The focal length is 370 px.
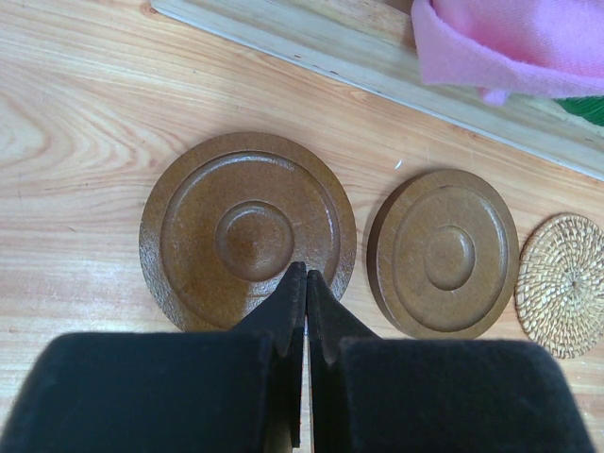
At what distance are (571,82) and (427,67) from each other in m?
0.06

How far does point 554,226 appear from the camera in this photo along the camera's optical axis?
0.878ft

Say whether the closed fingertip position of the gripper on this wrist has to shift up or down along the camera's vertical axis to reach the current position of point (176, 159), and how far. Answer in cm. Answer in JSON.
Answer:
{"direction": "up", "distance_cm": 5.1}

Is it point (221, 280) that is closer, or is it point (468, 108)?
point (221, 280)

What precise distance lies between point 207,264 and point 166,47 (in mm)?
108

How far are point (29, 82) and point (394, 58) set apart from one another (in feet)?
0.54

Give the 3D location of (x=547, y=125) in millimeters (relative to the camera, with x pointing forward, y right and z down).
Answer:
(214, 141, -61)

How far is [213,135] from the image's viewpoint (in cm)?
18.7

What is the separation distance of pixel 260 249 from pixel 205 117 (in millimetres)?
72

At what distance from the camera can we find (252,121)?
0.19 metres

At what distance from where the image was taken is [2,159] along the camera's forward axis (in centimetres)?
15.6

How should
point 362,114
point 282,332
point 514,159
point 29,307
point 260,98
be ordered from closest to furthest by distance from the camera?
1. point 282,332
2. point 29,307
3. point 260,98
4. point 362,114
5. point 514,159

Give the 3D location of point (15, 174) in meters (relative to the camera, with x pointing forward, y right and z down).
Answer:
(0.158, -0.127, -0.024)

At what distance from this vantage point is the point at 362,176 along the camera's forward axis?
0.22 metres

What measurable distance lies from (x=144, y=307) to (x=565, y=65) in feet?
0.61

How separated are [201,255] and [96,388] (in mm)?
150

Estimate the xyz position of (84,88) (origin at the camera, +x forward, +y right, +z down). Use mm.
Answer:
(167, -102, -65)

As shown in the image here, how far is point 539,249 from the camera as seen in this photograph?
26.1cm

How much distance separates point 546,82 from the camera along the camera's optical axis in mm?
99

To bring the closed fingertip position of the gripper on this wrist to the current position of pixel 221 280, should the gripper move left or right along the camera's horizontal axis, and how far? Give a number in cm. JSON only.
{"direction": "left", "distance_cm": 4.1}

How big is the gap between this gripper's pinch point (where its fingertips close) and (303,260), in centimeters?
4.5

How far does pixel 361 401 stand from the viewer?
3.1 cm

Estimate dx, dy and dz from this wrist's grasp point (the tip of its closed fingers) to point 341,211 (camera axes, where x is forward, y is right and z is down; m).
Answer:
(0.050, 0.019, -0.028)

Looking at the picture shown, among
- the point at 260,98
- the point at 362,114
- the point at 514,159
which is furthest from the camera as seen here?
the point at 514,159

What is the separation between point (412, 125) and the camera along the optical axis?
0.747 feet

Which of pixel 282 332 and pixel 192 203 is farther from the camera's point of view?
pixel 192 203

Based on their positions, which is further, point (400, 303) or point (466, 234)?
point (466, 234)
